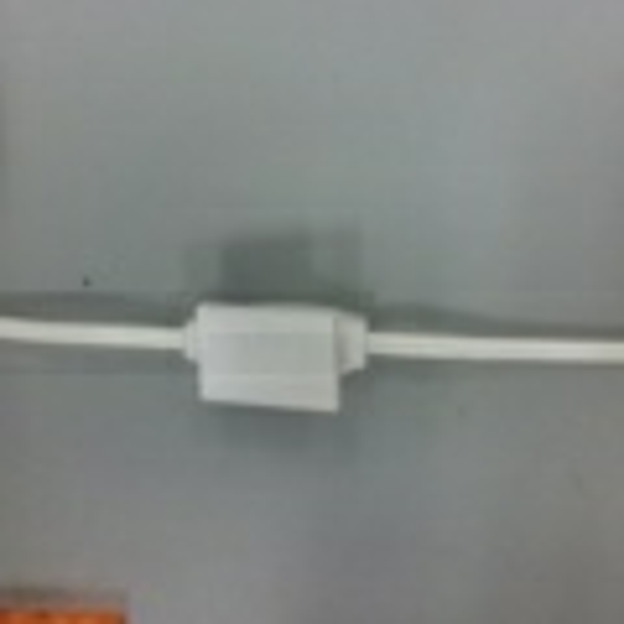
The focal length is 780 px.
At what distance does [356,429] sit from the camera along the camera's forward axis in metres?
0.269

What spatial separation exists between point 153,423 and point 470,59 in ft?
0.513

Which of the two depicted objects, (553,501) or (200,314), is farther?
(553,501)

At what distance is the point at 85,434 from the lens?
0.273 metres

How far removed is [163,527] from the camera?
0.924ft

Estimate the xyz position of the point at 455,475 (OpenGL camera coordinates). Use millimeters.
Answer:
(40, -48, -272)

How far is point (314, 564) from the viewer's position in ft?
0.930

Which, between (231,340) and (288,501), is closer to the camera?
(231,340)

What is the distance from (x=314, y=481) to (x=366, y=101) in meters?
0.128

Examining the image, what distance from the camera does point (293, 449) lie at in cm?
27.2

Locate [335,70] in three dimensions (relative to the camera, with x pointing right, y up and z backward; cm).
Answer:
(-0.1, 8.1, -23.9)

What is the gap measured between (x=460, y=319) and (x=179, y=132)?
0.350 feet

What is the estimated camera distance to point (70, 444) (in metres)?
0.274

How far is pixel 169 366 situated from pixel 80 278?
4.0 centimetres

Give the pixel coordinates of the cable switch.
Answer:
(267, 356)

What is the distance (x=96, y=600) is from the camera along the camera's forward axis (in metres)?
0.291

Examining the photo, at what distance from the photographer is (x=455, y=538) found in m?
0.278
